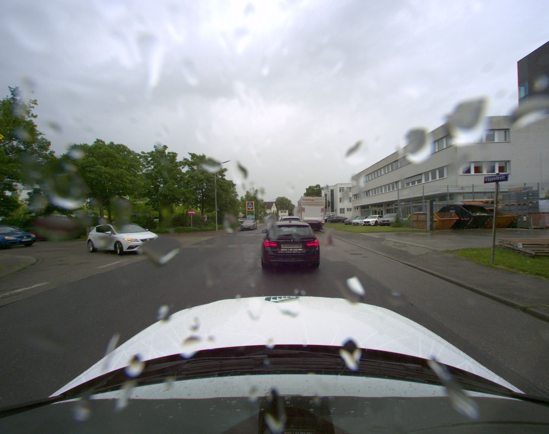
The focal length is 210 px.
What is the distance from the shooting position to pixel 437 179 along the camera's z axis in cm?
2709

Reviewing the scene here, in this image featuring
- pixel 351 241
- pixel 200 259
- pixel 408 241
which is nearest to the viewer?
pixel 200 259

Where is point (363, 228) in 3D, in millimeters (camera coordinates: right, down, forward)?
(9306, 1175, 21704)

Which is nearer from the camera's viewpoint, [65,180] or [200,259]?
[200,259]

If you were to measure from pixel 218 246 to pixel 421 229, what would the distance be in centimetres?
1586

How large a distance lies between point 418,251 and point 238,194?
120 feet

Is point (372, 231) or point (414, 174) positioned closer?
point (372, 231)

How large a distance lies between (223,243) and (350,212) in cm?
6716

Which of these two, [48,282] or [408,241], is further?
[408,241]

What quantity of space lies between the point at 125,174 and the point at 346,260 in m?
18.4

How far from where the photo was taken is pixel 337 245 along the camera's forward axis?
449 inches

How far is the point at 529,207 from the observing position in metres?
16.8

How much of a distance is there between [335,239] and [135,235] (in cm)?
1209

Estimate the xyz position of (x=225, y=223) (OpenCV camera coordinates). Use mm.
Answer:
(-7441, 977, 32173)

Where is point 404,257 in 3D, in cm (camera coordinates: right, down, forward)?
(500, 154, 798)

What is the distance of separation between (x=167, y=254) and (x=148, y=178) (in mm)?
17656

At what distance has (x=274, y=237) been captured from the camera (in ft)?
19.5

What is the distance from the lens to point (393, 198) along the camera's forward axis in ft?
113

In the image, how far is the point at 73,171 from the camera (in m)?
16.6

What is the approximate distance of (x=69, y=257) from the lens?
9866 millimetres

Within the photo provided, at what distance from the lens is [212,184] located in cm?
2705

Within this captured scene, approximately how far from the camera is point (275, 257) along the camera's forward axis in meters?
5.77

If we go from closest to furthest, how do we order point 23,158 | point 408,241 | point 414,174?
point 408,241
point 23,158
point 414,174
